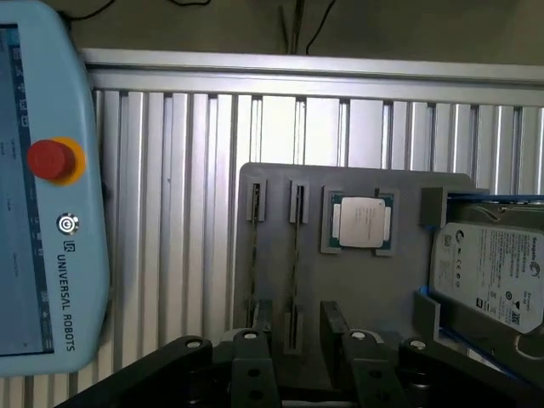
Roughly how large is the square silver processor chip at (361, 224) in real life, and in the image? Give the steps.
True size: about 4.2 cm
Endpoints: (360, 247), (363, 197)
Apparent size = sqrt((363 - 360)^2 + (247 - 197)^2) = 50 px
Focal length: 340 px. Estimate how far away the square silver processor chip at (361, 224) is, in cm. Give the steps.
Depth = focal length * true size / apparent size = 340 * 4.2 / 50 = 28.6 cm
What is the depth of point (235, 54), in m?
0.300
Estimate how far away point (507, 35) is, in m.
1.163
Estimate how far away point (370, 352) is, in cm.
9.7
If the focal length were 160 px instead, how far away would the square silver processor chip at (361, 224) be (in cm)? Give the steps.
Depth = focal length * true size / apparent size = 160 * 4.2 / 50 = 13.4 cm
